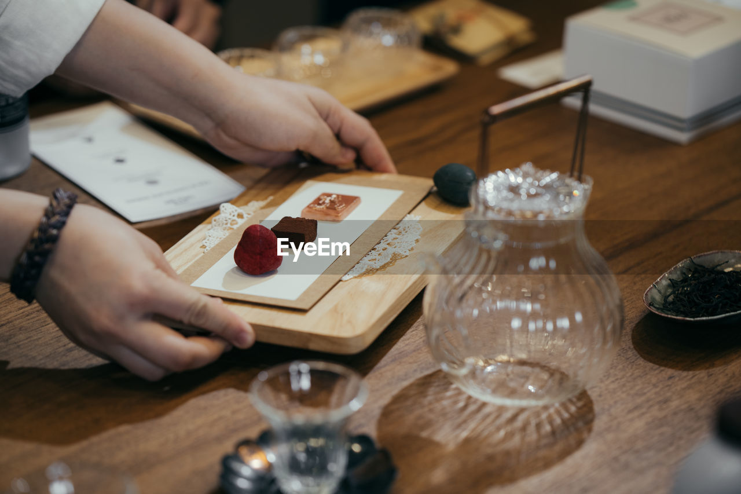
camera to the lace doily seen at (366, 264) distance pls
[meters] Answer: 0.653 meters
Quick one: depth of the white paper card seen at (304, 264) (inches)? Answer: 25.6 inches
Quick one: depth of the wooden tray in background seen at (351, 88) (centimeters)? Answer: 95.3 centimeters
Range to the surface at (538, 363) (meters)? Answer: 0.574 meters
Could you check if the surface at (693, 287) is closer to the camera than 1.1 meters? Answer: Yes
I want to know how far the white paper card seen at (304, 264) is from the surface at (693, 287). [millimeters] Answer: 228 millimeters
